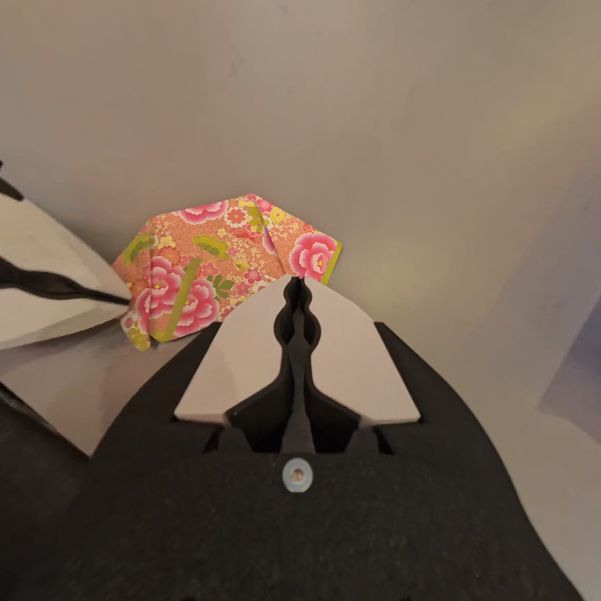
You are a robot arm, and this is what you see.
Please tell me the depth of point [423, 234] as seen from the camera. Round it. 15 cm
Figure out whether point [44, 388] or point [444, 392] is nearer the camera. Point [444, 392]
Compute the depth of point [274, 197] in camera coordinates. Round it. 15 cm
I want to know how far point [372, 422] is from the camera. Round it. 6 cm
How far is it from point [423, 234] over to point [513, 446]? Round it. 13 cm
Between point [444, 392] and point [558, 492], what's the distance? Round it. 15 cm
